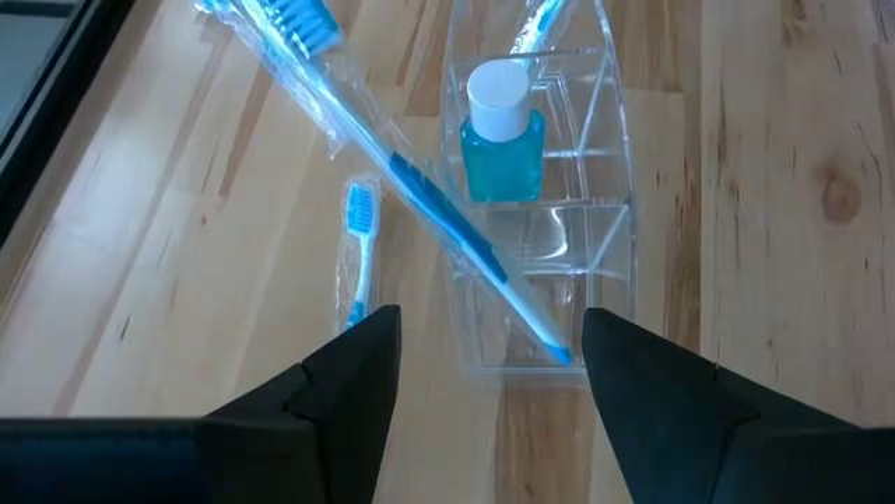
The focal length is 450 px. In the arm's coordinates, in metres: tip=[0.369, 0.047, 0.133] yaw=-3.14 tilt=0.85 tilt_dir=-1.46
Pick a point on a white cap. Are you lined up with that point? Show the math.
White cap: pixel (499, 98)
Going straight down, the gripper lands at: (502, 413)
Offset right in the picture ≈ 0.006 m
Offset up in the picture ≈ 0.087 m
Picture right, in the arm's axes = (cos(yaw), sin(yaw)) = (cos(-3.14), sin(-3.14)) = (-1.000, -0.002)
Picture up, in the arm's axes = (-sin(yaw), cos(yaw)) = (0.002, -1.000)
Move = offset right × picture right + offset up × picture up = 0.006 × (-1.000, -0.002) + 0.087 × (0.002, -1.000) = (-0.006, -0.087) m
New position = tip + move = (0.369, 0.047) + (-0.006, -0.087) = (0.363, -0.040) m
Distance to move = √((-0.006)² + (-0.087)²) = 0.087 m
Lined up (within 0.02 m)? 0.087 ≥ 0.02, so no
